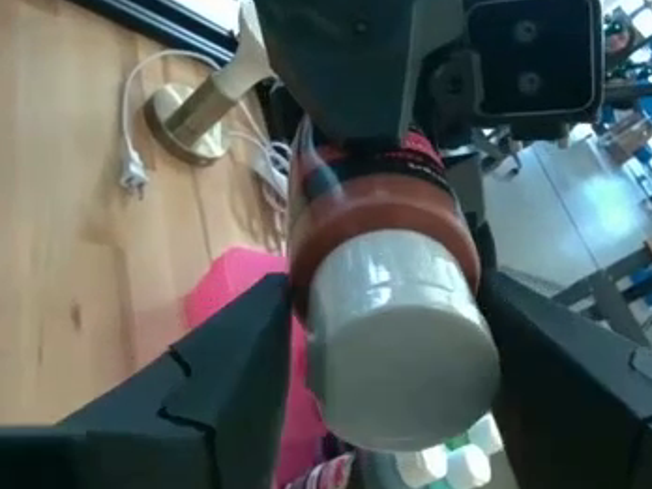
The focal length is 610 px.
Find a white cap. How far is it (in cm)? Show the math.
Location: (418, 467)
Edge pixels: (397, 473), (446, 463)
Size in the image = sqrt((446 - 397)^2 + (473 - 463)^2) = 50 px
Real size: about 3.3 cm
Depth = focal length * real size / size in the image = 610 * 3.3 / 50 = 40.3 cm
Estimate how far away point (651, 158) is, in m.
5.229
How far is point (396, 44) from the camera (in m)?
0.152
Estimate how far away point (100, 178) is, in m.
0.541
